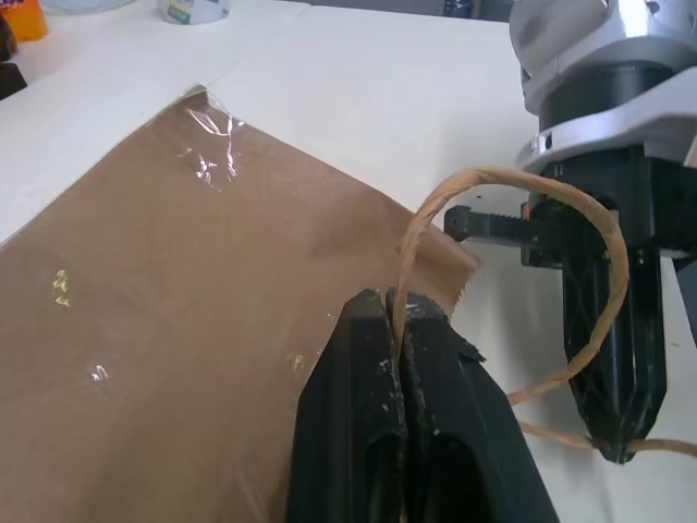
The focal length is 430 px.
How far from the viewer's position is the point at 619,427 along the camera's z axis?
0.400 ft

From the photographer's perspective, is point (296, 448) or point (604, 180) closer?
point (296, 448)

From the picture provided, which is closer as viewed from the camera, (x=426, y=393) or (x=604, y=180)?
(x=426, y=393)

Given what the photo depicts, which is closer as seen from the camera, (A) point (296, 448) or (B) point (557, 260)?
(A) point (296, 448)

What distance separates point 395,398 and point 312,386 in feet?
0.045

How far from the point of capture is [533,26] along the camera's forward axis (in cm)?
16.4

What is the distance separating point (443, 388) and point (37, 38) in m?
0.631

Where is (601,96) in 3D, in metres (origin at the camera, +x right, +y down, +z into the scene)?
(0.087, -0.058, 0.146)

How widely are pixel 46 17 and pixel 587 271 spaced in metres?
0.691

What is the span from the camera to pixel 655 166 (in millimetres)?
131

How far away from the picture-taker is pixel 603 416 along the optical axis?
12.6cm

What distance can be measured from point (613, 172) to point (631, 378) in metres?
0.063

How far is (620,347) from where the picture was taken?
0.395 feet

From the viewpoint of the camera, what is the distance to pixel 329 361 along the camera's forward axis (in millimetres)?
70

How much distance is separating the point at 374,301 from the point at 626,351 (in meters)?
0.084

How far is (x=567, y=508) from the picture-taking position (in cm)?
14.4

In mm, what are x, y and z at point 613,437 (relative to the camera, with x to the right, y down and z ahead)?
(78, 51, 125)

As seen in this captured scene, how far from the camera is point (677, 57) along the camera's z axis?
0.141 metres

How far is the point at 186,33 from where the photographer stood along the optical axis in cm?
50.7

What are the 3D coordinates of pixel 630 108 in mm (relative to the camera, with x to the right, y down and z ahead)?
(85, -47, 129)
